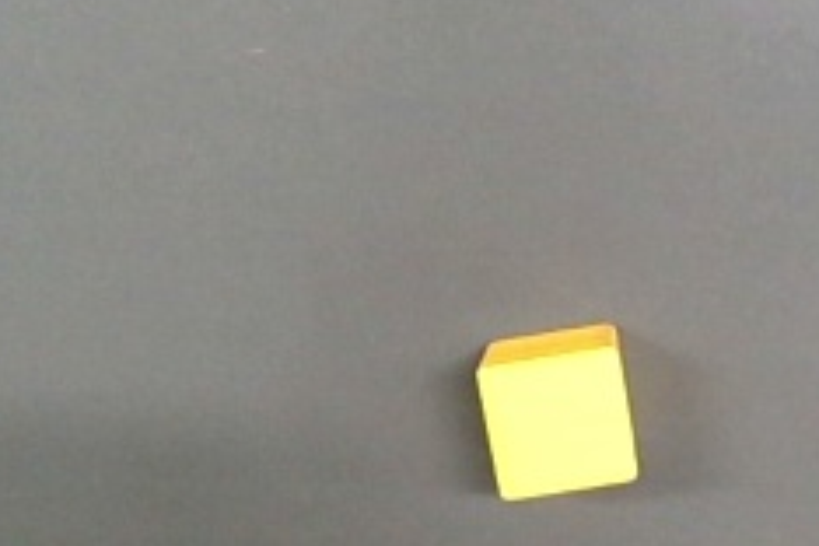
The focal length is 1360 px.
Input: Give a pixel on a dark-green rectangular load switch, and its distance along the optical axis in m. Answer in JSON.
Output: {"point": null, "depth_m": null}
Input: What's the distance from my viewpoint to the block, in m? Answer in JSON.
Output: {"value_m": 0.479}
